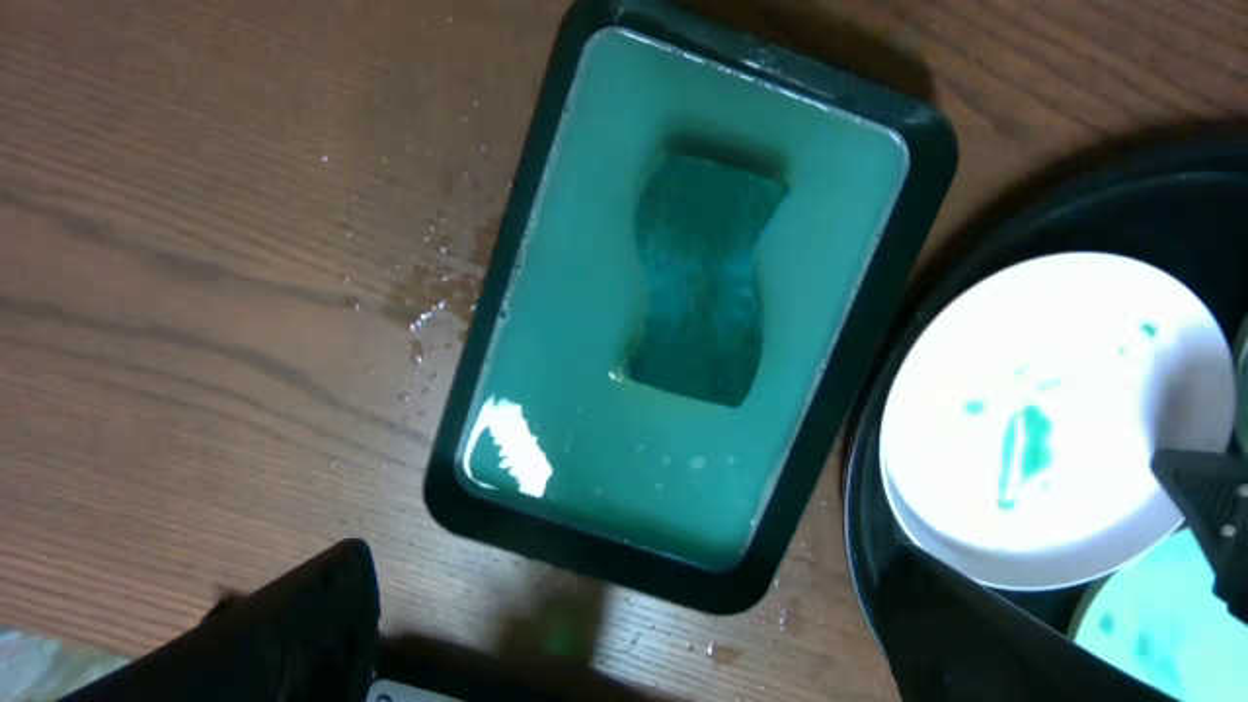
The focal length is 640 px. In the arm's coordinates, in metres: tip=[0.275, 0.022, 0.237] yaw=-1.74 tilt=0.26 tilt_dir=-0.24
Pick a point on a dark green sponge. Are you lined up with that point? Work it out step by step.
Dark green sponge: at (708, 203)
Going straight down, the gripper lands at: (617, 324)
Gap right in the image ≈ 0.042 m
Gap up in the image ≈ 0.062 m
Image right, in the arm's axes = (cos(yaw), sin(yaw)) = (cos(-1.74), sin(-1.74)) = (-0.168, -0.986)
Image up, in the arm's axes = (-sin(yaw), cos(yaw)) = (0.986, -0.168)
Move = gap right × image right + gap up × image up = 0.042 × (-0.168, -0.986) + 0.062 × (0.986, -0.168) = (0.054, -0.052) m
New position = tip + move = (0.275, 0.022) + (0.054, -0.052) = (0.329, -0.030) m
Length of the move = √(0.054² + (-0.052)²) = 0.075 m
Lined up (within 0.02 m)? 0.075 ≥ 0.02, so no
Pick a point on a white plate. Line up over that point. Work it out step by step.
White plate: at (1067, 373)
Going straight down, the gripper lands at: (617, 324)
Gap right in the image ≈ 0.242 m
Gap up in the image ≈ -0.024 m
Image right, in the arm's axes = (cos(yaw), sin(yaw)) = (cos(-1.74), sin(-1.74)) = (-0.168, -0.986)
Image up, in the arm's axes = (-sin(yaw), cos(yaw)) = (0.986, -0.168)
Move = gap right × image right + gap up × image up = 0.242 × (-0.168, -0.986) + (-0.024) × (0.986, -0.168) = (-0.064, -0.235) m
New position = tip + move = (0.275, 0.022) + (-0.064, -0.235) = (0.211, -0.213) m
Length of the move = √((-0.064)² + (-0.235)²) = 0.244 m
Lined up before the move (within 0.02 m)? 0.244 ≥ 0.02, so no
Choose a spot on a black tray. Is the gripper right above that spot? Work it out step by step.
Black tray: at (1155, 211)
Going straight down, the gripper lands at: (617, 324)
Gap right in the image ≈ 0.273 m
Gap up in the image ≈ 0.062 m
Image right, in the arm's axes = (cos(yaw), sin(yaw)) = (cos(-1.74), sin(-1.74)) = (-0.168, -0.986)
Image up, in the arm's axes = (-sin(yaw), cos(yaw)) = (0.986, -0.168)
Move = gap right × image right + gap up × image up = 0.273 × (-0.168, -0.986) + 0.062 × (0.986, -0.168) = (0.015, -0.280) m
New position = tip + move = (0.275, 0.022) + (0.015, -0.280) = (0.290, -0.258) m
Length of the move = √(0.015² + (-0.280)²) = 0.280 m
Lined up (within 0.02 m)? 0.280 ≥ 0.02, so no
